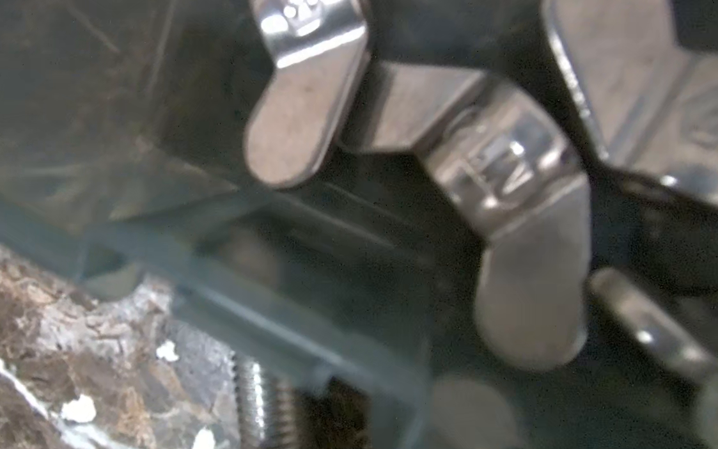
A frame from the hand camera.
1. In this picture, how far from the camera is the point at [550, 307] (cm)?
Looks like 7 cm.
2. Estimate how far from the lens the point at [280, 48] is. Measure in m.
I'd estimate 0.07 m.
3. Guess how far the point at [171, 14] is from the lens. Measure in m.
0.09 m, roughly.
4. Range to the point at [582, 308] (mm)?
The point at [582, 308] sits about 68 mm away.
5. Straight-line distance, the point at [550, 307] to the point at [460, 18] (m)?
Roughly 0.05 m in a straight line.
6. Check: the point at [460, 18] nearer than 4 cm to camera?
No.
